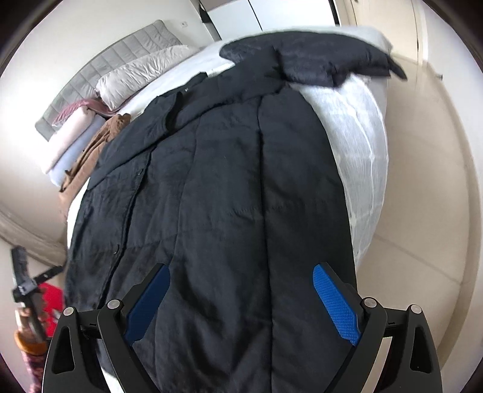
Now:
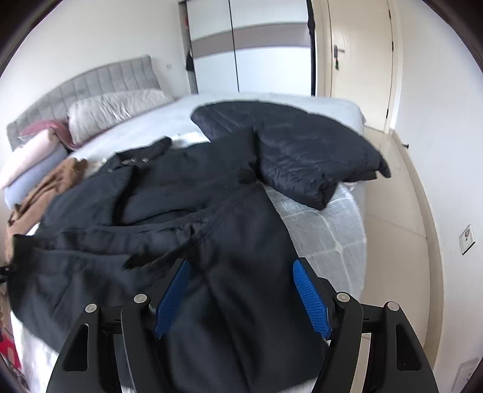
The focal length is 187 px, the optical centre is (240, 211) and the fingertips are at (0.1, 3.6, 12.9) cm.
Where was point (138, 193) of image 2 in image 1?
[185, 107]
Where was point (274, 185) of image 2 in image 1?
[295, 79]
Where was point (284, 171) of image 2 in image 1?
[301, 67]
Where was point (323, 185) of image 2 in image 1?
[332, 70]
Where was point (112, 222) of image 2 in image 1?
[167, 130]
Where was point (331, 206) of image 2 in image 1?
[343, 86]
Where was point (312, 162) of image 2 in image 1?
[321, 57]
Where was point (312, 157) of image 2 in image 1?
[321, 54]
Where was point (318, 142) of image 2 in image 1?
[326, 45]
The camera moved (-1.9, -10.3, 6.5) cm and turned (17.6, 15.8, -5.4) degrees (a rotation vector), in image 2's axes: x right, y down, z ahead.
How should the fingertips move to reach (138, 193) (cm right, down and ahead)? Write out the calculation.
Same point in image 1: (185, 107)
Lens distortion: too large to triangulate
Depth by eye ≈ 30.2 cm
Right of the camera ≈ -18.7 cm
Down from the camera ≈ -3.4 cm
Offset = (right, down, depth) − fingertips = (-18.7, -3.4, 30.2) − (0.1, 3.6, 12.9) = (-18.8, -7.0, 17.3) cm
Would the fingertips close on that exact spot? no
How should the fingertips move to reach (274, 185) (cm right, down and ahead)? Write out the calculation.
Same point in image 1: (295, 79)
Lens distortion: too large to triangulate
Depth by eye ≈ 29.1 cm
Right of the camera ≈ 5.4 cm
Down from the camera ≈ -4.2 cm
Offset = (right, down, depth) − fingertips = (5.4, -4.2, 29.1) − (0.1, 3.6, 12.9) = (5.3, -7.8, 16.2) cm
Would the fingertips close on that exact spot? no
